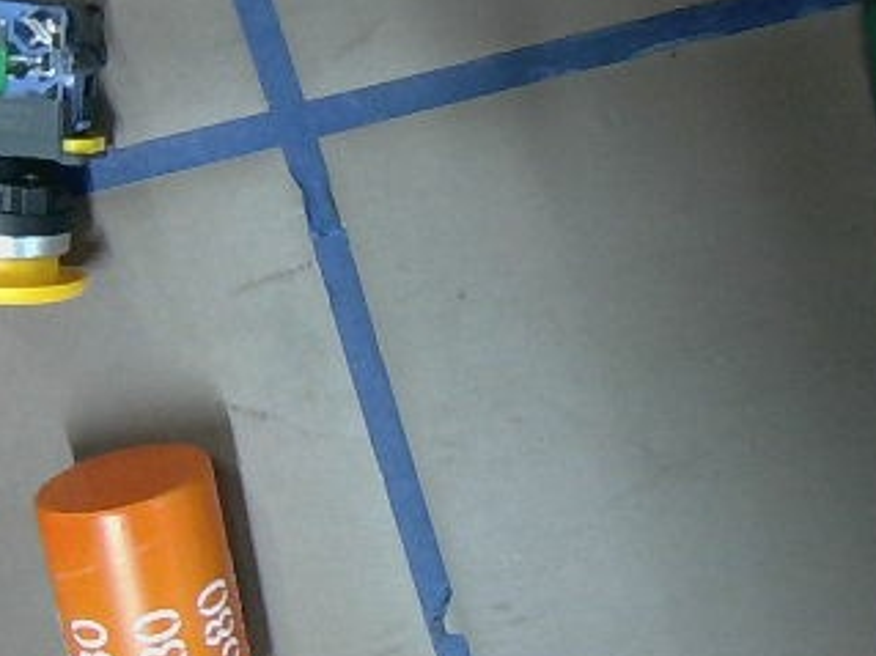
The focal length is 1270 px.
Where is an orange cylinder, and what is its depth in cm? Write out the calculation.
Position in the image: (146, 599)
Opposite edges: (65, 633), (236, 596)
Size in pixels = √((236 - 65)² + (633 - 596)²) = 175 px
True size ≈ 4.4 cm
Distance from the camera = focal length · true size / size in pixels = 1270 · 4.4 / 175 = 31.9 cm
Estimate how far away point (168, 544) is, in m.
0.333
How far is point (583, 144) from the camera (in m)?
0.352
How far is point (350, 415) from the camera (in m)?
0.367
